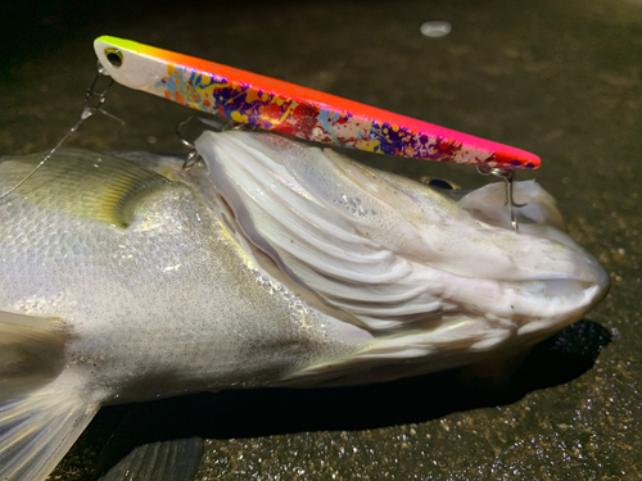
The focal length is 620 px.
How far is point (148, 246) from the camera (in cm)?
16.6
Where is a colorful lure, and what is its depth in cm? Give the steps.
Location: (294, 109)
Edges: (98, 55), (537, 167)
Size in pixels = sqrt((537 - 98)^2 + (167 - 55)^2) = 453 px
Physical size ≈ 12.8 cm
Depth = focal length * physical size / size in pixels = 620 * 12.8 / 453 = 17.5 cm
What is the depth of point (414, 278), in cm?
16.7
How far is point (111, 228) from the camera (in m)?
0.167
